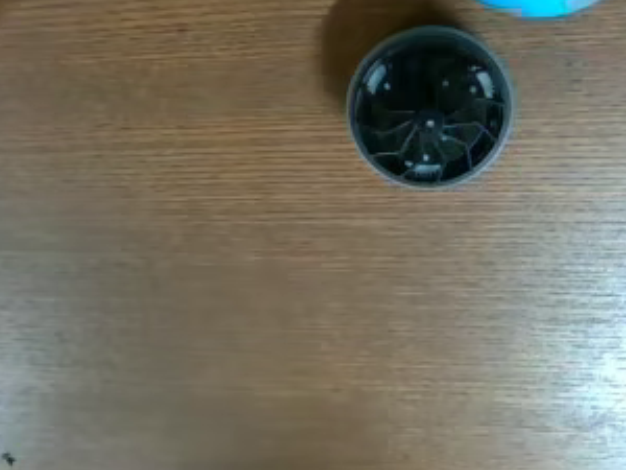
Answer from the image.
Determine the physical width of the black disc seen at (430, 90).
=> The width across the black disc seen at (430, 90) works out to 50mm.
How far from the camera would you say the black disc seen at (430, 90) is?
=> The black disc seen at (430, 90) sits 210mm from the camera.
